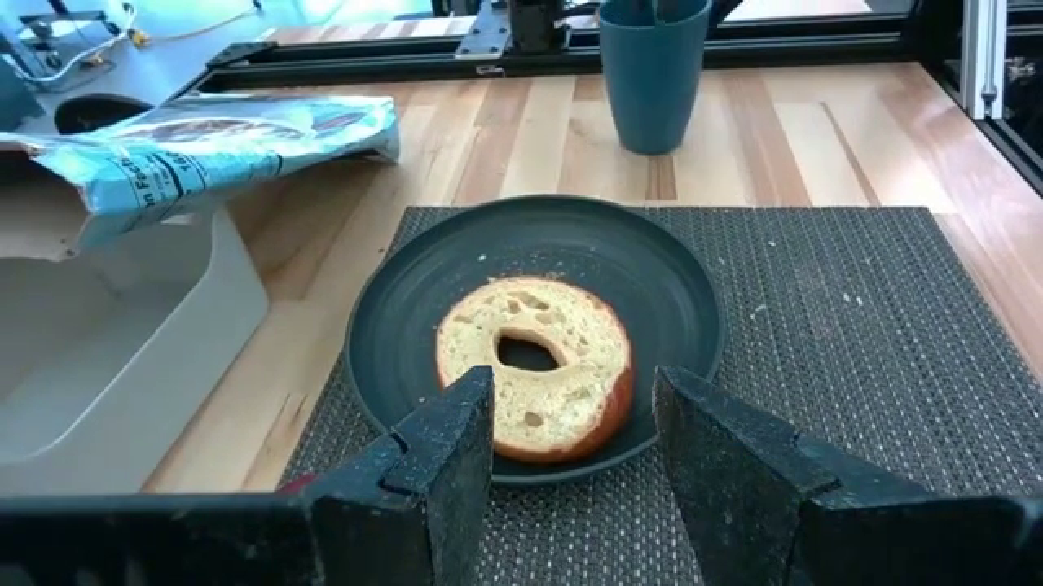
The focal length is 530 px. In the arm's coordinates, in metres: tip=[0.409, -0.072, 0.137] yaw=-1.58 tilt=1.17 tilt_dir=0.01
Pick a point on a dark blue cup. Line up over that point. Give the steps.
Dark blue cup: at (654, 72)
Going straight down, the gripper lands: below the picture
Gap right in the picture ≈ 0.077 m
Gap up in the picture ≈ 0.312 m
Picture right, in the arm's axes = (cos(yaw), sin(yaw)) = (cos(-1.58), sin(-1.58)) = (-0.009, -1.000)
Picture up, in the arm's axes = (-sin(yaw), cos(yaw)) = (1.000, -0.009)
Move = gap right · picture right + gap up · picture up = 0.077 · (-0.009, -1.000) + 0.312 · (1.000, -0.009) = (0.311, -0.080) m
Target = tip + move = (0.409, -0.072) + (0.311, -0.080) = (0.720, -0.152) m
Distance to move = √(0.311² + (-0.080)²) = 0.321 m
Lined up before moving (within 0.02 m)? 0.321 ≥ 0.02, so no
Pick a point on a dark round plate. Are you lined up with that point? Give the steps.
Dark round plate: at (685, 301)
Going straight down, the gripper lands: below the picture
Gap right in the picture ≈ 0.070 m
Gap up in the picture ≈ 0.146 m
Picture right, in the arm's axes = (cos(yaw), sin(yaw)) = (cos(-1.58), sin(-1.58)) = (-0.009, -1.000)
Picture up, in the arm's axes = (-sin(yaw), cos(yaw)) = (1.000, -0.009)
Move = gap right · picture right + gap up · picture up = 0.070 · (-0.009, -1.000) + 0.146 · (1.000, -0.009) = (0.145, -0.071) m
Target = tip + move = (0.409, -0.072) + (0.145, -0.071) = (0.554, -0.143) m
Distance to move = √(0.145² + (-0.071)²) = 0.161 m
Lined up (within 0.02 m)? 0.161 ≥ 0.02, so no
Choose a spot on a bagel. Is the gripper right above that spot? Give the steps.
Bagel: at (535, 362)
Going straight down, the gripper lands: below the picture
Gap right in the picture ≈ -0.014 m
Gap up in the picture ≈ 0.115 m
Picture right, in the arm's axes = (cos(yaw), sin(yaw)) = (cos(-1.58), sin(-1.58)) = (-0.009, -1.000)
Picture up, in the arm's axes = (-sin(yaw), cos(yaw)) = (1.000, -0.009)
Move = gap right · picture right + gap up · picture up = -0.014 · (-0.009, -1.000) + 0.115 · (1.000, -0.009) = (0.115, 0.013) m
Target = tip + move = (0.409, -0.072) + (0.115, 0.013) = (0.524, -0.059) m
Distance to move = √(0.115² + 0.013²) = 0.116 m
Lined up (within 0.02 m)? 0.116 ≥ 0.02, so no
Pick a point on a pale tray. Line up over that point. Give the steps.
Pale tray: at (116, 342)
Going straight down, the gripper lands: below the picture
Gap right in the picture ≈ -0.282 m
Gap up in the picture ≈ 0.158 m
Picture right, in the arm's axes = (cos(yaw), sin(yaw)) = (cos(-1.58), sin(-1.58)) = (-0.009, -1.000)
Picture up, in the arm's axes = (-sin(yaw), cos(yaw)) = (1.000, -0.009)
Move = gap right · picture right + gap up · picture up = -0.282 · (-0.009, -1.000) + 0.158 · (1.000, -0.009) = (0.161, 0.281) m
Target = tip + move = (0.409, -0.072) + (0.161, 0.281) = (0.570, 0.209) m
Distance to move = √(0.161² + 0.281²) = 0.324 m
Lined up before moving (within 0.02 m)? 0.324 ≥ 0.02, so no
